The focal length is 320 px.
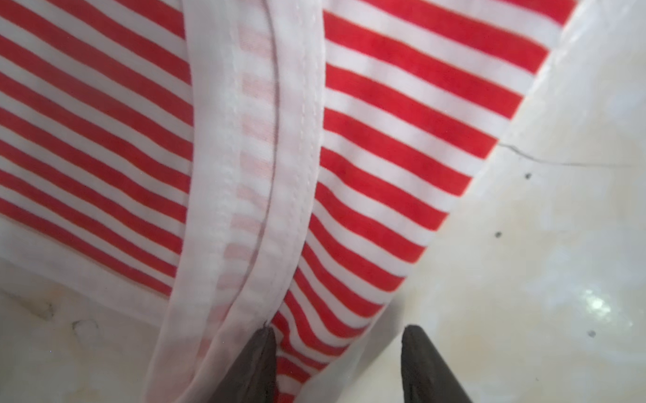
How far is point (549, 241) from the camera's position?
9.0 centimetres

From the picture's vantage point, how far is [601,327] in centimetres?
10.1

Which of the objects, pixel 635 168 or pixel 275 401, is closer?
pixel 635 168

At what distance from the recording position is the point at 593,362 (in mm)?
107

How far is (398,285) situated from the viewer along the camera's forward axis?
92mm

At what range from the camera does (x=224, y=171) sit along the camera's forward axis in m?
0.085

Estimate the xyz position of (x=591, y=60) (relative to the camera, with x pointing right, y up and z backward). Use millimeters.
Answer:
(63, 31, -69)

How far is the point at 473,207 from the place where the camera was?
0.088 metres

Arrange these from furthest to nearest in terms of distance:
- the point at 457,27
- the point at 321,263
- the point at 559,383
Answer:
the point at 559,383 > the point at 321,263 > the point at 457,27

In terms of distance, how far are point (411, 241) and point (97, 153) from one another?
92 millimetres

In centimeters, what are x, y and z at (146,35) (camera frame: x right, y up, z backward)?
(-4.5, 4.0, -7.9)

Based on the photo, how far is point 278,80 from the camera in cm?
7.6

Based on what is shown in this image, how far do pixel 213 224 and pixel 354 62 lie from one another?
0.055m

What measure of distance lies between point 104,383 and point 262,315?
0.083 meters

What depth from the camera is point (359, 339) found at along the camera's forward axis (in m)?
0.102

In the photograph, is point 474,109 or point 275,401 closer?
point 474,109

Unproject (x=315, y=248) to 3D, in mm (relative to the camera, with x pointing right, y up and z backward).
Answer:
(-2, -12, -91)

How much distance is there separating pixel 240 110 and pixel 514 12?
0.216 ft

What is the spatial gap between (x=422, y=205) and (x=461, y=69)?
32mm

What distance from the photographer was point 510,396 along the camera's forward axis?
0.381ft

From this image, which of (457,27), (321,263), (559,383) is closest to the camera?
(457,27)

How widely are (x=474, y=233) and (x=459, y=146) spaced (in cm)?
2.8

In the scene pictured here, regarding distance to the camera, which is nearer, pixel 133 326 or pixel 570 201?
pixel 570 201
